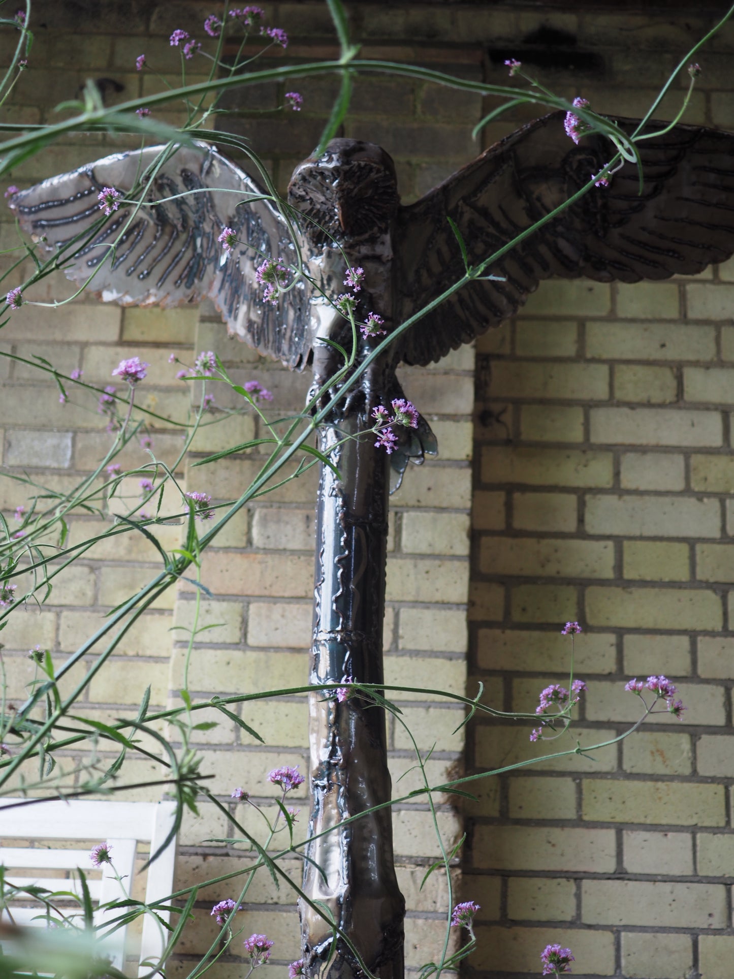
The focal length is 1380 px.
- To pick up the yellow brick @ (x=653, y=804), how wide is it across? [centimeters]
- 21.3 cm
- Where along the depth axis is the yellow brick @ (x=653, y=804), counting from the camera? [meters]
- 2.077 m
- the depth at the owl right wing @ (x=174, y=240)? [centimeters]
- 193.1 cm
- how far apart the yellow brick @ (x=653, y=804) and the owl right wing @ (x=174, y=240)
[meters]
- 1.092 m
